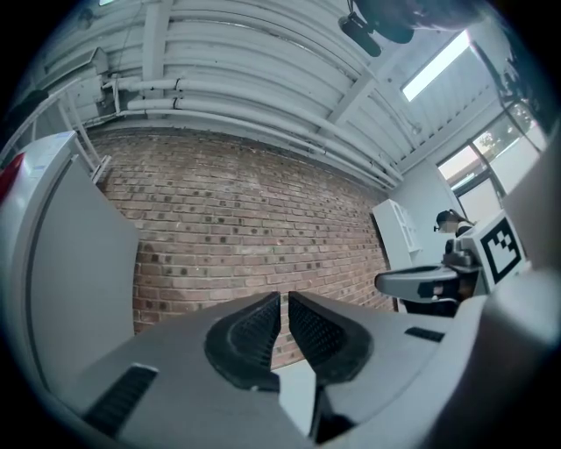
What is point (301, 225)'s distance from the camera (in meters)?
0.957

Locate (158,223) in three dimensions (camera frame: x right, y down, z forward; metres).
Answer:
(-0.671, -0.007, 0.567)

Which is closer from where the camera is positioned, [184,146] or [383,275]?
[383,275]

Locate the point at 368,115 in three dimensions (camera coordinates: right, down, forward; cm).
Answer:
(109.0, -136.7, 118.9)

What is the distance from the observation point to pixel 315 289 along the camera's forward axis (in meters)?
0.793

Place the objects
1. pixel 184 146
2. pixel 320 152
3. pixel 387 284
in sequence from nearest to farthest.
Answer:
pixel 387 284
pixel 184 146
pixel 320 152

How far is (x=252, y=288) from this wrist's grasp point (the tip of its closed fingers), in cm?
63.6

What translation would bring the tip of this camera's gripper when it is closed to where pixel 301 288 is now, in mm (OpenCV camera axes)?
(119, 346, 654)

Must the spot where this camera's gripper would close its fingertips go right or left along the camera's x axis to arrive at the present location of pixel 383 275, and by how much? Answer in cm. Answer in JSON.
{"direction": "right", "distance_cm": 13.0}

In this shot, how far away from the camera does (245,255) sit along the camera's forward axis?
712mm

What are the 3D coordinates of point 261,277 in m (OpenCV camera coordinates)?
(-0.109, 0.295, 0.698)

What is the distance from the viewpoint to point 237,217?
0.782m

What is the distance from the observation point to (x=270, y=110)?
3.535 ft

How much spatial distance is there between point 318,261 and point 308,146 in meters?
1.129

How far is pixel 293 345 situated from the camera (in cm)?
59.3

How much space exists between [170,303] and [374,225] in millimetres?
1987

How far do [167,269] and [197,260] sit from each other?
0.161 m

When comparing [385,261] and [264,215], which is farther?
[385,261]

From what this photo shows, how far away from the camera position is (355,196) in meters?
1.507

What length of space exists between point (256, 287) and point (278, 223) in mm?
426

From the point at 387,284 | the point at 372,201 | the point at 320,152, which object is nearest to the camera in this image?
the point at 387,284

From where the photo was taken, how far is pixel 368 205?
158.6cm

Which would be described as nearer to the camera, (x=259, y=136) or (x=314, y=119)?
(x=314, y=119)

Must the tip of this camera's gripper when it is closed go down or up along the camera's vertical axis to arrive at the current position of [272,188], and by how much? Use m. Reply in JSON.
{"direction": "up", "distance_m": 0.324}

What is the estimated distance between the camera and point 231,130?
1.051 meters

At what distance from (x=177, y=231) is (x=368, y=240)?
163.3cm

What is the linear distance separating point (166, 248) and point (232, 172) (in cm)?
65.8
